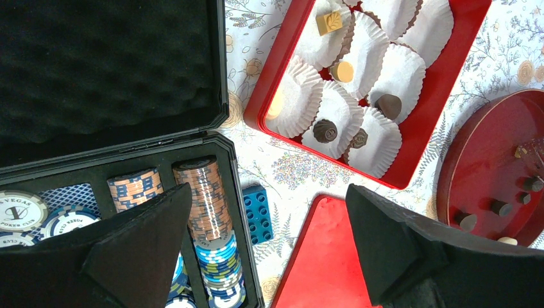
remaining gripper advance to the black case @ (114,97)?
Roughly 8.5 cm.

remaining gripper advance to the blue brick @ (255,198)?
Roughly 8.1 cm.

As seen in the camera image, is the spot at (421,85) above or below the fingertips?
Above.

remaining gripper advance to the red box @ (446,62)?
Roughly 22.3 cm.

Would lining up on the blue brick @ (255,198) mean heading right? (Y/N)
N

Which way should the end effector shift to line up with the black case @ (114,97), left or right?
Left.

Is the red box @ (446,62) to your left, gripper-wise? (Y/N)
N

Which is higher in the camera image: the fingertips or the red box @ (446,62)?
The red box @ (446,62).

